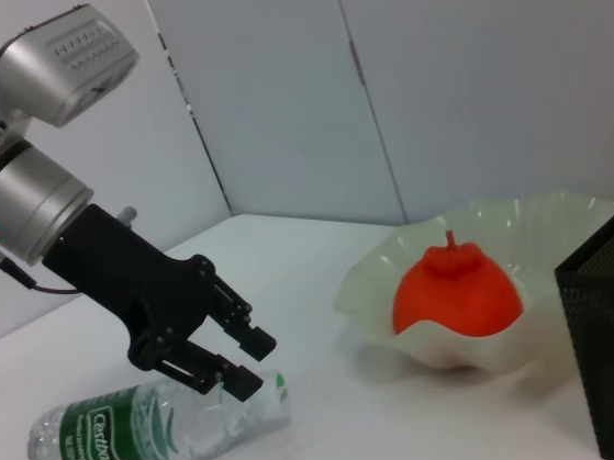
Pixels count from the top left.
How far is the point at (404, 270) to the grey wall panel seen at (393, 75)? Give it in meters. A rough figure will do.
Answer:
0.23 m
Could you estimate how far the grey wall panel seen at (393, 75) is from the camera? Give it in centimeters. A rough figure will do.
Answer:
67 cm
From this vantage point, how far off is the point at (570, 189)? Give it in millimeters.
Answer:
580 mm
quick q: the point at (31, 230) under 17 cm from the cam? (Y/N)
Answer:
N
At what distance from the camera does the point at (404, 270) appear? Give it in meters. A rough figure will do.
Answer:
0.55 m
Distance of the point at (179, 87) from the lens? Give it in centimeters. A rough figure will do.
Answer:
102 cm
